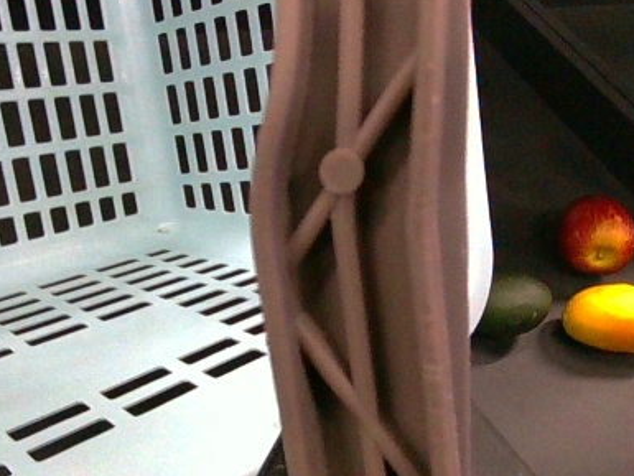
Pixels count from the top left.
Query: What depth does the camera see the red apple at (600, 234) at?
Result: Roughly 68.2 cm.
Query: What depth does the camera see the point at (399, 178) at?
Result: Roughly 6.9 cm.
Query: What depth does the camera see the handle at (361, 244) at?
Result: Roughly 7.1 cm.
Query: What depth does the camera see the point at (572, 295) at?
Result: Roughly 68.1 cm.
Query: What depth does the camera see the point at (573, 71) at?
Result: Roughly 90.3 cm.
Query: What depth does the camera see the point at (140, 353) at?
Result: Roughly 25.4 cm.
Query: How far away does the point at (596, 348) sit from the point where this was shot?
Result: It's roughly 64.2 cm from the lens.
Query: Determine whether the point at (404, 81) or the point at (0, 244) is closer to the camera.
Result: That's the point at (404, 81).
